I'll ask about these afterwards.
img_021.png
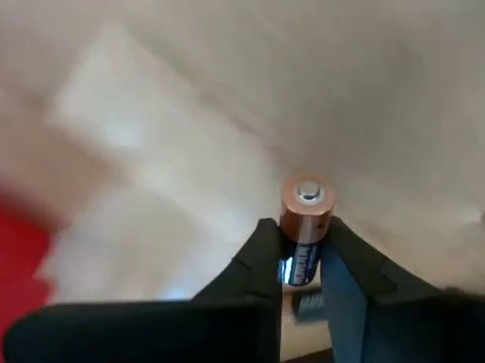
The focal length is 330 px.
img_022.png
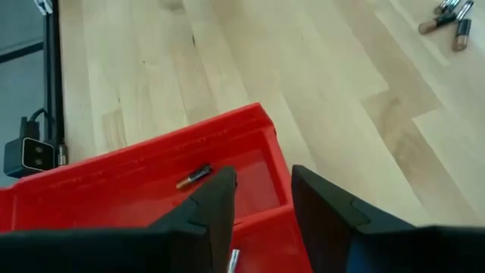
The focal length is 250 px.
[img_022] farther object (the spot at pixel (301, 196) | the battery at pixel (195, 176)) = the battery at pixel (195, 176)
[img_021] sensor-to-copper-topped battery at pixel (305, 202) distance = 8.5 centimeters
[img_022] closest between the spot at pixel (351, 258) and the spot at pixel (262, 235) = the spot at pixel (351, 258)
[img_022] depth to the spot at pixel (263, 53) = 38.5 centimeters
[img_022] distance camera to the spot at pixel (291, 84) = 36.0 centimeters
